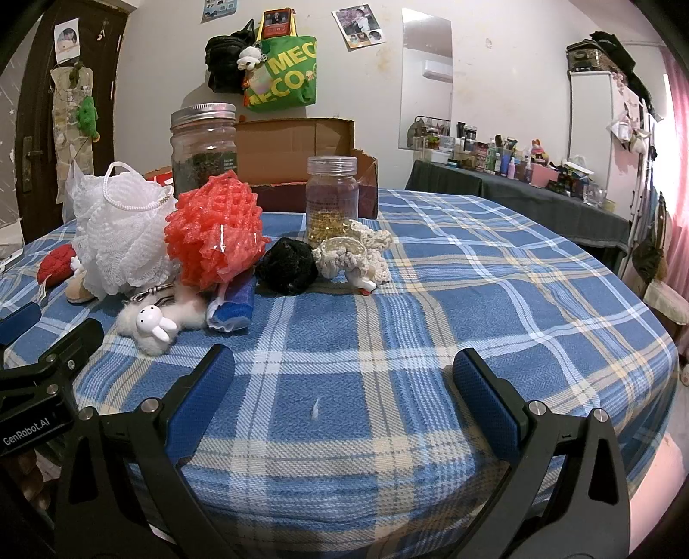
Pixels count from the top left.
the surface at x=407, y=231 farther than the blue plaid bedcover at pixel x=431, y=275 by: 3.5 in
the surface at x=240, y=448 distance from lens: 2.8 in
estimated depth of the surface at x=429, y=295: 6.4 in
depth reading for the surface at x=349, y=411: 3.5 in
